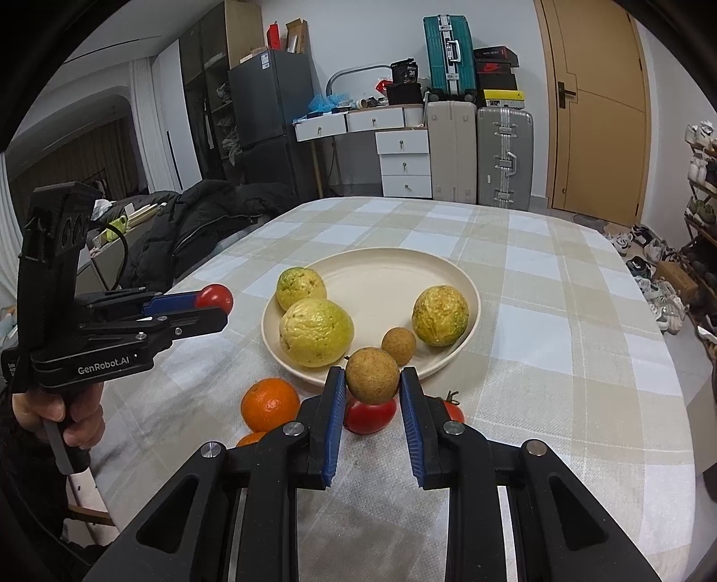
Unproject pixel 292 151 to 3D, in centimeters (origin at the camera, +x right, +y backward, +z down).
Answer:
(-63.8, -190.5, -128.9)

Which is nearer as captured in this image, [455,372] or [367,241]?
[455,372]

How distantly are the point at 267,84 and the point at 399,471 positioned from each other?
246.5cm

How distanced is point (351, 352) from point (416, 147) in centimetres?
182.3

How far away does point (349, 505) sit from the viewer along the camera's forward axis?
0.444 ft

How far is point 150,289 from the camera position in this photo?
604mm

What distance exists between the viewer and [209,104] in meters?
1.867

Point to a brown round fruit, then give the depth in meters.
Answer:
(371,375), 0.115 meters

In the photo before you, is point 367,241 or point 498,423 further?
point 367,241

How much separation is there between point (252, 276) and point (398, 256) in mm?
220

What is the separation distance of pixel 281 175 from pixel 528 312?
2323 millimetres

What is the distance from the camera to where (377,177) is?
7.259 ft

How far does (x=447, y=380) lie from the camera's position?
0.671 ft

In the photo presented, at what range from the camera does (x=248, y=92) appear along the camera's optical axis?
1596 mm

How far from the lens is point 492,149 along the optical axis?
4.577ft

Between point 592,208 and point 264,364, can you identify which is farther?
point 592,208

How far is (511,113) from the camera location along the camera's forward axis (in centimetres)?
118.7

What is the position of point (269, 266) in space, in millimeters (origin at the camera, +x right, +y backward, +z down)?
(-161, -414, -69)
